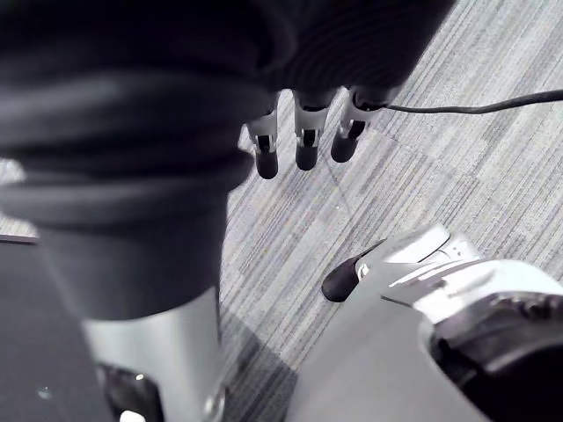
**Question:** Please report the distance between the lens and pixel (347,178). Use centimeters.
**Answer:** 61.7

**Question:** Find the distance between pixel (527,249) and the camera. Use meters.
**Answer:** 0.504

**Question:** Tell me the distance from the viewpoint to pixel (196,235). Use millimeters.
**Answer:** 67

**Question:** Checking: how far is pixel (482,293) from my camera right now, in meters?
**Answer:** 0.155

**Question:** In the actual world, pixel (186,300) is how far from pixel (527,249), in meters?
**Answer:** 0.667

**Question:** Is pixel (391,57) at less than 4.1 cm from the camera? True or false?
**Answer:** False

